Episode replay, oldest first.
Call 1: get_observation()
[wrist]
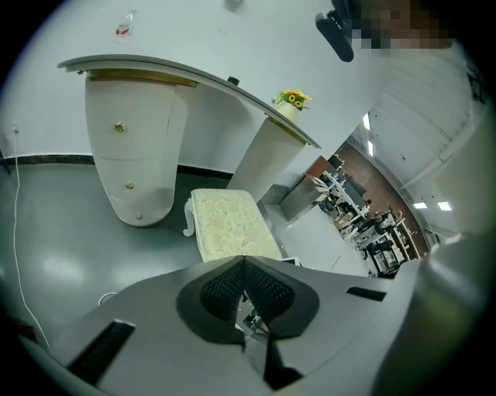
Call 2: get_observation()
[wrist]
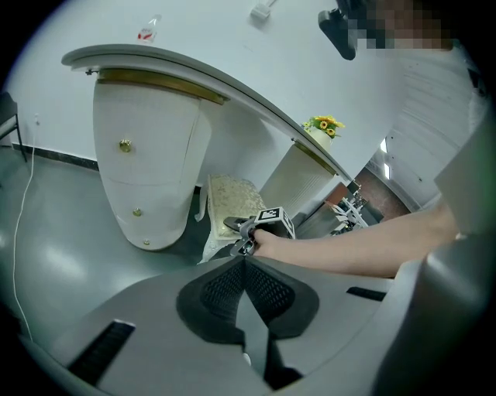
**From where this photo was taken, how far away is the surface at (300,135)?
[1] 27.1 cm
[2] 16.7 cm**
1

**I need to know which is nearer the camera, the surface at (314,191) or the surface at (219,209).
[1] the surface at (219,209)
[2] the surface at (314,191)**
1

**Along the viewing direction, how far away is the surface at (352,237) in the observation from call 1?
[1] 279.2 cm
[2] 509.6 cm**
1

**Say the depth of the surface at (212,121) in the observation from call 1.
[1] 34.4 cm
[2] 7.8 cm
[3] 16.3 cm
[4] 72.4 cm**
4

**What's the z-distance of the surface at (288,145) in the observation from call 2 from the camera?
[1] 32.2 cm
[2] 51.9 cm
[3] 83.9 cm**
3

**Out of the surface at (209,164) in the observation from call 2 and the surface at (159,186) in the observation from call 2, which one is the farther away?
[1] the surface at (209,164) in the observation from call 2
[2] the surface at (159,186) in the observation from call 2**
1

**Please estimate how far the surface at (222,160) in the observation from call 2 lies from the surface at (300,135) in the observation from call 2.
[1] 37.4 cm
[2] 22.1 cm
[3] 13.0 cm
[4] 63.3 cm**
4

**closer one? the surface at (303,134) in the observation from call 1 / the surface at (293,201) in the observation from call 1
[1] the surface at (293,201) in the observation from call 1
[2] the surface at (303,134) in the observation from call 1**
2

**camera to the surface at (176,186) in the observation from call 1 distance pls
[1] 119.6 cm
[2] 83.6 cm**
2

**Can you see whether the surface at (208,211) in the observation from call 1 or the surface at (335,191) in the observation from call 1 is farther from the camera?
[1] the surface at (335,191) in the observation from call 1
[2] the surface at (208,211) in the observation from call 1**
1

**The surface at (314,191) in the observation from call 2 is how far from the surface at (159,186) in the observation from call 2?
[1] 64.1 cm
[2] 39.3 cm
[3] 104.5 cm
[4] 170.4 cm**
1

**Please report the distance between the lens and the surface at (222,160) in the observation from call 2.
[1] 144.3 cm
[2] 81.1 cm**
2

